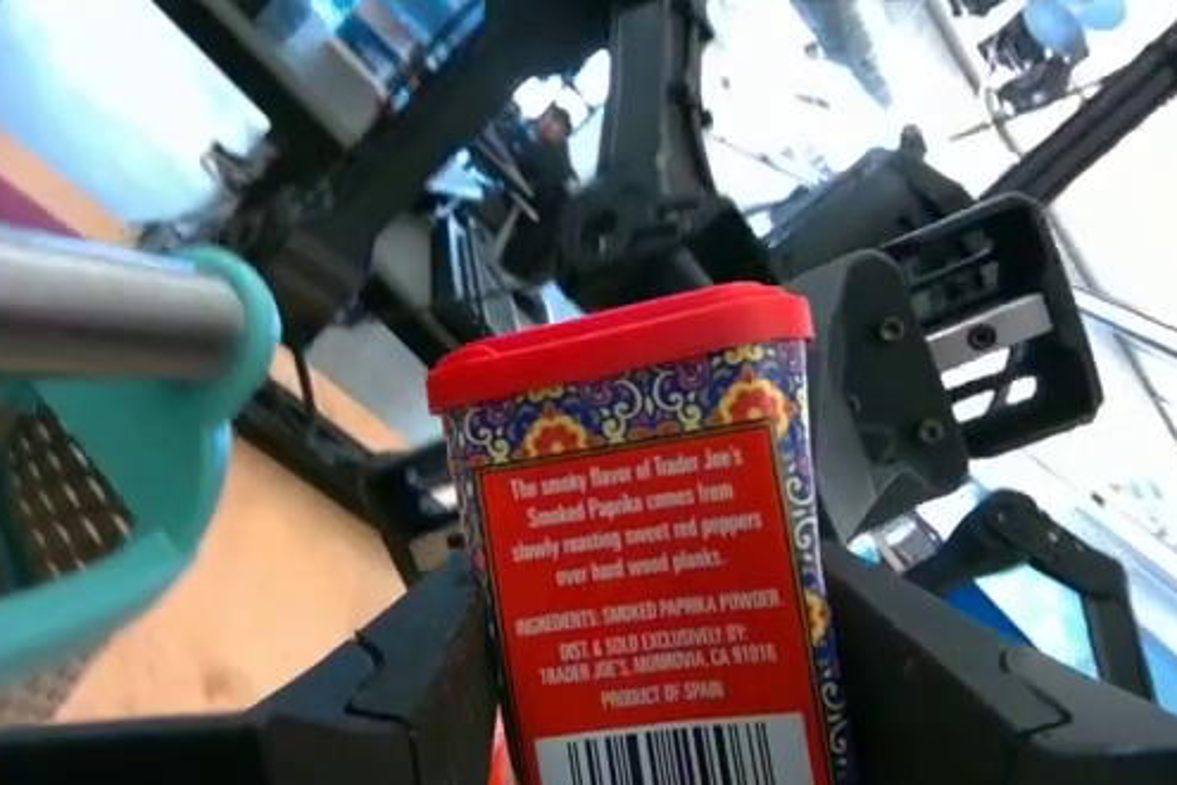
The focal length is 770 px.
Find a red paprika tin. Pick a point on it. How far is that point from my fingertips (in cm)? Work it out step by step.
Where the fingertips would meet: at (658, 571), depth ≈ 11.0 cm
Red paprika tin: at (624, 415), depth ≈ 8.6 cm
Forward = object depth − fingertip depth = 8.6 − 11.0 = -2.4 cm
Right of the fingertips ≈ -0.6 cm
Down from the fingertips ≈ -2.1 cm
Distance = √(forward² + right² + down²) = √((-2.4)² + (-0.6)² + (-2.1)²) = 3.2 cm
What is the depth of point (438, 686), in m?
0.067
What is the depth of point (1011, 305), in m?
0.173
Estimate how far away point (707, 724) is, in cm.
8.3
